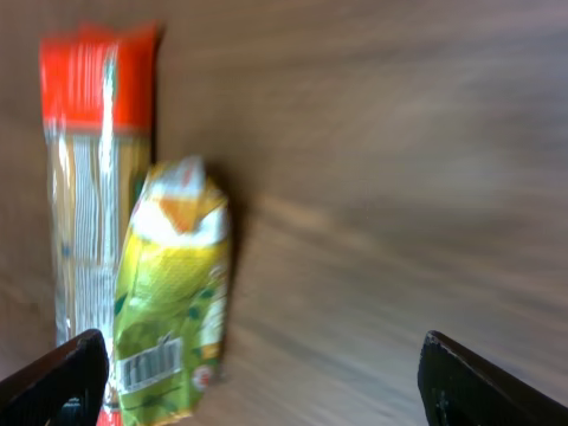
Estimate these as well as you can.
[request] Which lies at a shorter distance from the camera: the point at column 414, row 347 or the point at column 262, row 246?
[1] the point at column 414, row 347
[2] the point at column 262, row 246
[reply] 1
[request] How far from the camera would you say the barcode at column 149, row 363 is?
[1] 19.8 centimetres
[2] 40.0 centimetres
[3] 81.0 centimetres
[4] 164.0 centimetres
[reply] 1
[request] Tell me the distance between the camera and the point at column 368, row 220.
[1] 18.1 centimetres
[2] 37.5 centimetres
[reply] 1
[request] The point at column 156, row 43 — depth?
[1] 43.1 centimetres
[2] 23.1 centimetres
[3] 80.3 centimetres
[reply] 2
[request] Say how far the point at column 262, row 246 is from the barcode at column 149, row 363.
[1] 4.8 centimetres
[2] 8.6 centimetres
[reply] 2
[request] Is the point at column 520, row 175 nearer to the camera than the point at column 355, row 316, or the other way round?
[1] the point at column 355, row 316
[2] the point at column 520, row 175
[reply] 2
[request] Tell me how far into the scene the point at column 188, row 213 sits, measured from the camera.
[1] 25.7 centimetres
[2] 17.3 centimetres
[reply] 2
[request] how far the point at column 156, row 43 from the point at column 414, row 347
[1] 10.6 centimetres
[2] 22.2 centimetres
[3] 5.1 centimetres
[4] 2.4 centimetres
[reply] 2
